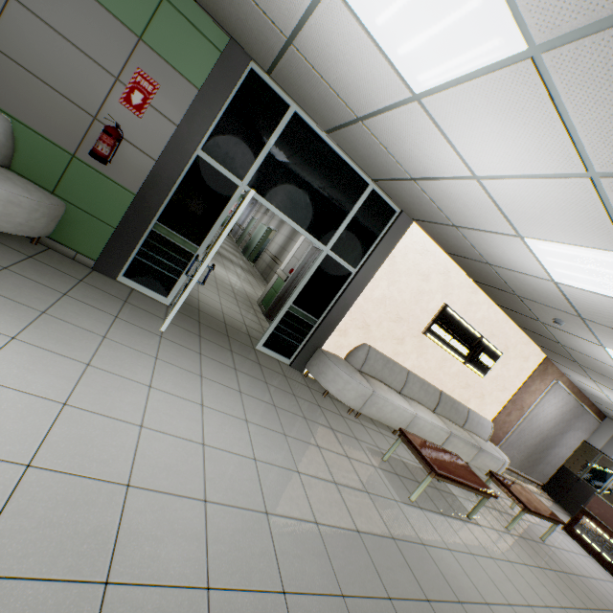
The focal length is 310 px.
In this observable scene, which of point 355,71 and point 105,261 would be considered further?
point 105,261

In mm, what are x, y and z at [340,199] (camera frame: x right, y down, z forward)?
(531, -1667, 4785)

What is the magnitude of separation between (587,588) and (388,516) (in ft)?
15.8

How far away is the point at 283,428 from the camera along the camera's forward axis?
3469 millimetres

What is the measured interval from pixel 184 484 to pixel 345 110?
3.85 m

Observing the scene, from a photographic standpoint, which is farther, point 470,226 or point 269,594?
point 470,226

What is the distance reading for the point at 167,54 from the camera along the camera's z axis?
3496 mm

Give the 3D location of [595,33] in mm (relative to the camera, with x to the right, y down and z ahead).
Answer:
(1343, -1272, 1426)

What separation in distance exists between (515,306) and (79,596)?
6.84 m

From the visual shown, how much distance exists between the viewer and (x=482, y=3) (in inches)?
63.2

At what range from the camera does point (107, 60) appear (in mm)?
3357

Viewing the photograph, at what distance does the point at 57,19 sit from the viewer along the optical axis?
10.3 ft

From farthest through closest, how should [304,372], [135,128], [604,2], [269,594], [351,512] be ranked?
[304,372] > [135,128] > [351,512] > [269,594] > [604,2]

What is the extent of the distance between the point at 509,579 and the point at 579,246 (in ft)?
12.8

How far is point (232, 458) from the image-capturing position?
2535 millimetres

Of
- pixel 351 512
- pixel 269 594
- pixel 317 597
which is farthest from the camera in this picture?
pixel 351 512

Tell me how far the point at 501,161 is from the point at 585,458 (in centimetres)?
1191

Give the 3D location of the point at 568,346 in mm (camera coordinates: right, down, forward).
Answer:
(5088, 772, 5953)

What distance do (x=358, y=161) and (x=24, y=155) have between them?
4.05 meters

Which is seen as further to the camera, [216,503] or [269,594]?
[216,503]

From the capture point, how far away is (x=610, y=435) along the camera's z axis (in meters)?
10.0

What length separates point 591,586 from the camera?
17.1ft

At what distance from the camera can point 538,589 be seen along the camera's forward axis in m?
3.91
